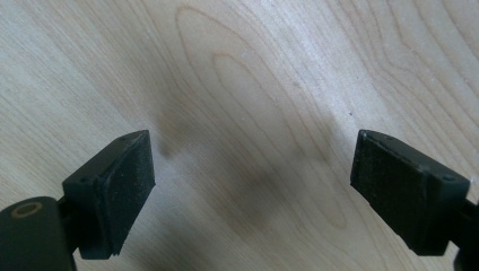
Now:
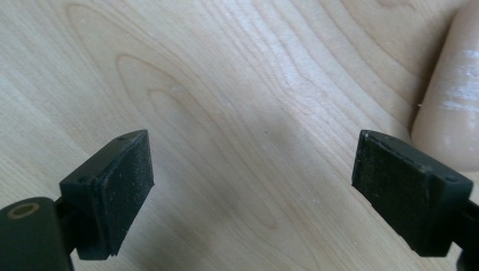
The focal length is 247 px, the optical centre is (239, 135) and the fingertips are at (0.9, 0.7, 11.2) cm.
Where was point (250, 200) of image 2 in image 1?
[320, 194]
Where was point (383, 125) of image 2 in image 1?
out of view
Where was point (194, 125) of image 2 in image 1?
[265, 101]
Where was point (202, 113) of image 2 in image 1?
[276, 86]
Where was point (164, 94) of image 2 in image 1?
[231, 60]
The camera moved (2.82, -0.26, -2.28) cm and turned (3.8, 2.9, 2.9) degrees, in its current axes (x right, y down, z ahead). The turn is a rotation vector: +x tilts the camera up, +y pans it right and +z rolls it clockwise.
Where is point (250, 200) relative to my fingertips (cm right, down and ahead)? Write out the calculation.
In image 1: (320, 194)
Lens distortion: small
Corrected for the turn = (320, 194) rotated by (-3.8, -2.9, -2.9) degrees = (311, 207)
Disparity in x = 311 - 250 = 61 px
Pixels from centre = 311 - 239 = 72 px
Depth = (focal length × move right - pixels from centre × move ahead) / disparity = (247 × 2.82 - 72 × (-2.28)) / 61 = (696.54 - (-164.16)) / 61 = 860.7 / 61 = 14.1 cm
Right of the camera = (x - centre x) × depth / focal length = (250 - 239) × 14.1 / 247 = 0.6 cm
Down from the camera = (y - centre y) × depth / focal length = (200 - 135) × 14.1 / 247 = 3.7 cm
From the fingertips = (right, down, depth) - fingertips = (0.6, 3.7, 14.1) - (0.9, 0.7, 11.2) = (-0.3, 3.0, 2.9) cm
If I closed now, would that point be between the fingertips? no
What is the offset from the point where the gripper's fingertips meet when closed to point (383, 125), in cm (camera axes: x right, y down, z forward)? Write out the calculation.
In image 1: out of view, so can't triangulate
Depth ≈ 13.9 cm
Right of the camera = (x - centre x) × depth / focal length = (383 - 239) × 13.9 / 247 = 8.1 cm
Down from the camera = (y - centre y) × depth / focal length = (125 - 135) × 13.9 / 247 = -0.6 cm
From the fingertips = (right, down, depth) - fingertips = (8.1, -0.6, 13.9) - (0.9, 0.7, 11.2) = (7.2, -1.3, 2.7) cm
If I closed now, would that point be between the fingertips? no
